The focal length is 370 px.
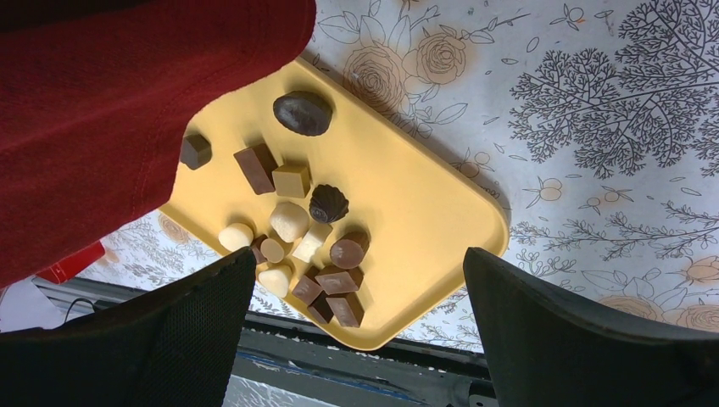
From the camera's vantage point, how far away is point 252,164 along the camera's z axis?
26.5 centimetres

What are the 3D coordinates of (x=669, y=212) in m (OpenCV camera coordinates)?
(0.162, 0.002, 0.191)

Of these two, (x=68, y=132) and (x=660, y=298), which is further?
(x=660, y=298)

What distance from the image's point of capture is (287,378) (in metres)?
0.479

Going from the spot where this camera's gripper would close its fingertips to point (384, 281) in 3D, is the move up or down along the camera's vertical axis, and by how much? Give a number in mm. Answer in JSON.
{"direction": "down", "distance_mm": 43}

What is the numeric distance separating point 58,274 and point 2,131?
0.480 meters

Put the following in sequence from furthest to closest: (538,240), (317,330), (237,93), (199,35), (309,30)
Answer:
1. (317,330)
2. (237,93)
3. (538,240)
4. (309,30)
5. (199,35)

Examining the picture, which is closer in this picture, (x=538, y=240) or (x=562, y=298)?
(x=562, y=298)

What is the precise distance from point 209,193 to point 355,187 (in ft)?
0.490

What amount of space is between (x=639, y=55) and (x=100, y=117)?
0.694ft

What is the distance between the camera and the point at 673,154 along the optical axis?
0.577 ft

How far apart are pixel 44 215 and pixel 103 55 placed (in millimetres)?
63

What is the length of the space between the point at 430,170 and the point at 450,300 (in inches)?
4.58

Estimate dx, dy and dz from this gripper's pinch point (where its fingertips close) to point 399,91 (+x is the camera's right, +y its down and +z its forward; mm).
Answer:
(22, -85, 62)

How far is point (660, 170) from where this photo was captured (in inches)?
7.17

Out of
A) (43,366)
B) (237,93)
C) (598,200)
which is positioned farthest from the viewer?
(237,93)

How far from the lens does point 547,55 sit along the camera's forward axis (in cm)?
17.4

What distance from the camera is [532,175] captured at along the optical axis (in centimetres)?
20.8

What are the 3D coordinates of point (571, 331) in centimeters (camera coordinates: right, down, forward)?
(4.2, 2.5, 7.3)

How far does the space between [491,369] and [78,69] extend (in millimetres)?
143

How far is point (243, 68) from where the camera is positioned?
12.3cm

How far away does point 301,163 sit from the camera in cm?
26.7

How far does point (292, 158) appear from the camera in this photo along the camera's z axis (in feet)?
0.879

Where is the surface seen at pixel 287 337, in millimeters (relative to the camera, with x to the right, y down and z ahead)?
(-87, 150, 425)

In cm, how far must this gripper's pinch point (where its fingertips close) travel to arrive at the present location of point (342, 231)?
14.1

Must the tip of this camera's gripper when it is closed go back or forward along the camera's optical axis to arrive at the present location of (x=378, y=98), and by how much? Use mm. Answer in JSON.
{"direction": "forward", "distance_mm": 69}

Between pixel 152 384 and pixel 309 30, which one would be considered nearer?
pixel 152 384
